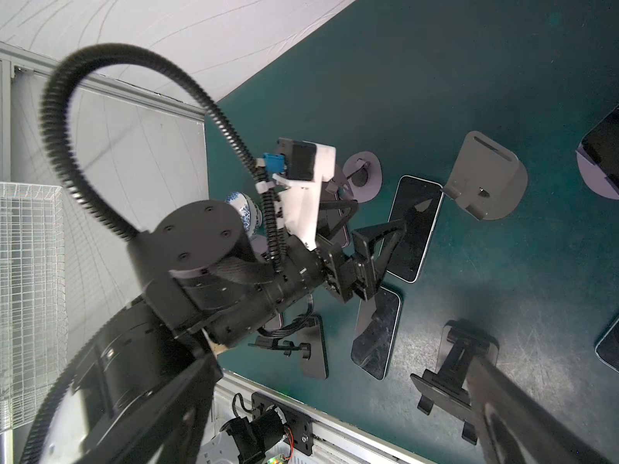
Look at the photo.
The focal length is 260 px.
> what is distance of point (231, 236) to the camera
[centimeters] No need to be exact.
The depth is 18cm.
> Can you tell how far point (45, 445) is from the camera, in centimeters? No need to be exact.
Point (45, 445) sits about 21cm away.
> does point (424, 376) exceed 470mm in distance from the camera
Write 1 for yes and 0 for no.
0
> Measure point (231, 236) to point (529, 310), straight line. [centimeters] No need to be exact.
Roughly 35cm.
